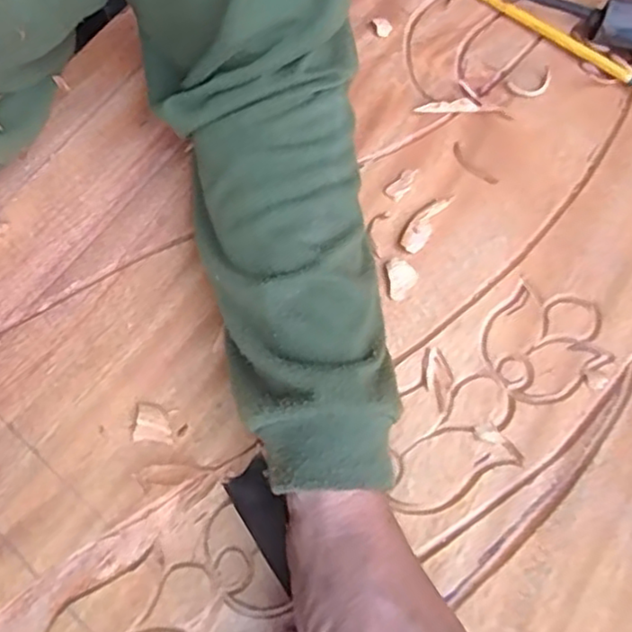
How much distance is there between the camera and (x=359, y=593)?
28.0 centimetres

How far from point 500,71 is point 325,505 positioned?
12.12 inches

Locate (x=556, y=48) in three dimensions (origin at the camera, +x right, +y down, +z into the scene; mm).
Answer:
(165, -187, 437)

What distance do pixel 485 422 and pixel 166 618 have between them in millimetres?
191

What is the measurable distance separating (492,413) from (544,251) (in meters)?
0.101

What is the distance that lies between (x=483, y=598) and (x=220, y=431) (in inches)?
6.04

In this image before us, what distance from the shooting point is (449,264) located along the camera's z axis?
0.401 m

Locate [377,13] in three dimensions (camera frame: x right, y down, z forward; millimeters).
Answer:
(43, -217, 435)

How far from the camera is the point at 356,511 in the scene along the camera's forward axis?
297 mm

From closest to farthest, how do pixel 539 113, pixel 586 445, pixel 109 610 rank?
pixel 109 610, pixel 586 445, pixel 539 113

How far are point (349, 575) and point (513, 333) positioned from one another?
0.175 meters

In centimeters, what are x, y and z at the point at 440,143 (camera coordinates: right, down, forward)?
(8.0, -11.6, 41.8)

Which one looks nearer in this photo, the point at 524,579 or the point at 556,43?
the point at 524,579

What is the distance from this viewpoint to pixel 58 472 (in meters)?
0.359

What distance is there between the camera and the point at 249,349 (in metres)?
0.326

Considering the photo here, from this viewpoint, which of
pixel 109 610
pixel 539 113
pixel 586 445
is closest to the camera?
pixel 109 610

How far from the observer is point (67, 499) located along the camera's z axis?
0.357 m

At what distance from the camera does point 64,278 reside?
0.382 meters

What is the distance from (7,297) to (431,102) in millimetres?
295

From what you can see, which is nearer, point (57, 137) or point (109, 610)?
point (109, 610)

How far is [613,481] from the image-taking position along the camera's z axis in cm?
37.7

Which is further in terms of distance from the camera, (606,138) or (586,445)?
(606,138)

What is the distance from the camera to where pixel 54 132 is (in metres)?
0.401
